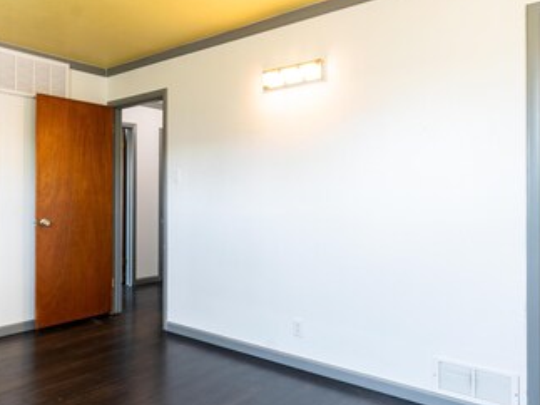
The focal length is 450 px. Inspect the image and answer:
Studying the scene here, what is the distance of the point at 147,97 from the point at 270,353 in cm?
264

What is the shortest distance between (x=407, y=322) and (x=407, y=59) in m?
1.61

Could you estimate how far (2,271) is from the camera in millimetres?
3910

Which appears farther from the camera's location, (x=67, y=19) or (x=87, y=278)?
(x=87, y=278)

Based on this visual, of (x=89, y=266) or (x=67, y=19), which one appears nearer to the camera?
(x=67, y=19)

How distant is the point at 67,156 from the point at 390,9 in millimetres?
3170

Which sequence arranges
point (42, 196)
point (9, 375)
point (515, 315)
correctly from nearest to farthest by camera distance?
point (515, 315) < point (9, 375) < point (42, 196)

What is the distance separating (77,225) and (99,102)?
1340 millimetres

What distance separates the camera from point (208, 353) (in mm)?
3627

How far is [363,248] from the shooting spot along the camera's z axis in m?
2.99

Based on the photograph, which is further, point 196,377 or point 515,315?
point 196,377

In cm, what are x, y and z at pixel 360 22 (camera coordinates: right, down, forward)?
(59, -120, 298)

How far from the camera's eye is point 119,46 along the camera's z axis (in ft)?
12.9

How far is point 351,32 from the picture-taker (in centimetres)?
302

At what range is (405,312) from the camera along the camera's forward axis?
2.85 meters

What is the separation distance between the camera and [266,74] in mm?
3406

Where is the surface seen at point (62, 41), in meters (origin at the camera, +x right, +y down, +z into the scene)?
(-1.86, -1.45, 3.79)

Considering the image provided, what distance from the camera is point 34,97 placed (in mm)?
4089

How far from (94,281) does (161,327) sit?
862 millimetres

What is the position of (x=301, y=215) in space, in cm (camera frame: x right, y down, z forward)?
(21, 9, 328)

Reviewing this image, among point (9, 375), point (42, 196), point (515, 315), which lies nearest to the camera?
point (515, 315)

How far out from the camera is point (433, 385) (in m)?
2.78

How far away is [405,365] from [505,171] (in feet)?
4.26
